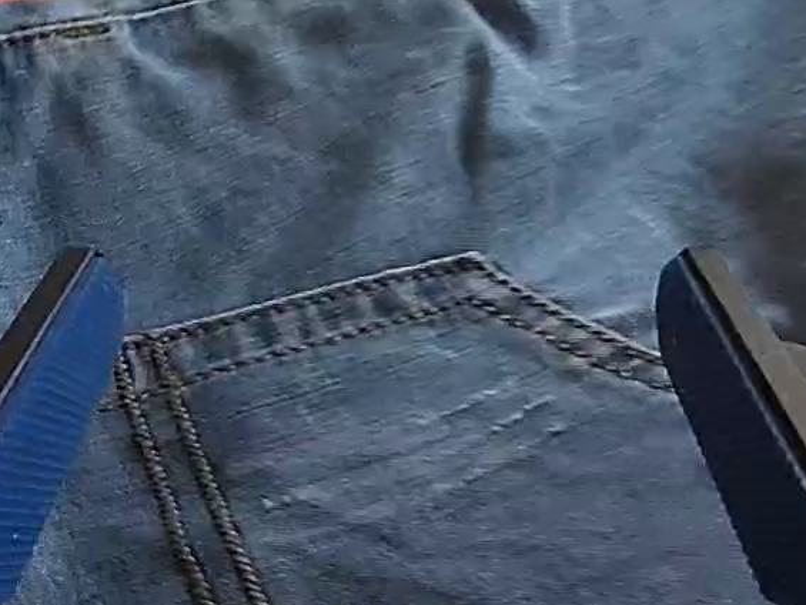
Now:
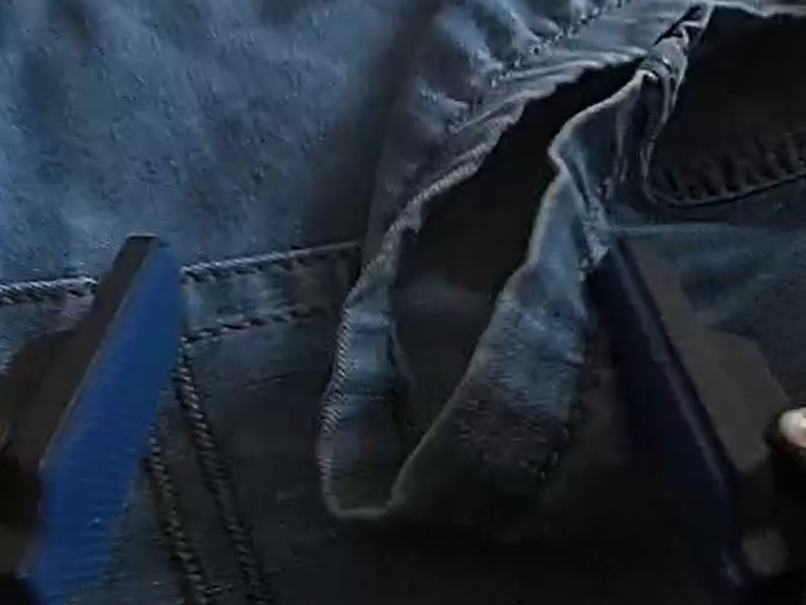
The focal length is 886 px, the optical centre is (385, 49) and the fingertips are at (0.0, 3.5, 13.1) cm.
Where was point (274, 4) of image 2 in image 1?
[246, 104]
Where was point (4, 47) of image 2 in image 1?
[19, 155]
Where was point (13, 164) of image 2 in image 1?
[33, 253]
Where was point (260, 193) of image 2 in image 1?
[241, 263]
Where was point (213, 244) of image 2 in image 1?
[201, 305]
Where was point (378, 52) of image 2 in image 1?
[338, 138]
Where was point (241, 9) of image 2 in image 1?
[218, 110]
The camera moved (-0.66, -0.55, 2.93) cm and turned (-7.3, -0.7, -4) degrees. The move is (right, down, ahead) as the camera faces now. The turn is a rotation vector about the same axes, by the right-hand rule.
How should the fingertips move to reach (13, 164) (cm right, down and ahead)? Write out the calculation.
Match in image 1: (33, 253)
Lens distortion: too large to triangulate
Depth ≈ 12.9 cm
Right of the camera ≈ -5.8 cm
Down from the camera ≈ 1.8 cm
From the fingertips = (right, down, depth) − fingertips = (-5.8, 1.8, 12.9) − (0.0, 3.5, 13.1) = (-5.8, -1.7, -0.2) cm
Between the fingers? no
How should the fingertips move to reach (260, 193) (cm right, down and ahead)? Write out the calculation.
Match in image 1: (241, 263)
Lens distortion: small
Without the rotation = (241, 263) rotated by (7.3, 0.7, 4) degrees = (245, 136)
Shift in y = 136 − 193 = -57 px
Pixels from centre = 136 − 49 = 87 px
Depth = (focal length × move down − pixels from centre × move ahead) ÷ shift = (886 × (-0.55) − 87 × 2.93) ÷ (-57) = (-487.3 − 254.91) ÷ (-57) = -742.21 ÷ (-57) = 13.0 cm
Right of the camera = (x − centre x) × depth ÷ focal length = (260 − 385) × 13.0 ÷ 886 = -1.8 cm
Down from the camera = (y − centre y) × depth ÷ focal length = (193 − 49) × 13.0 ÷ 886 = 2.1 cm
From the fingertips = (right, down, depth) − fingertips = (-1.8, 2.1, 13.0) − (0.0, 3.5, 13.1) = (-1.8, -1.4, -0.1) cm
Between the fingers? maybe
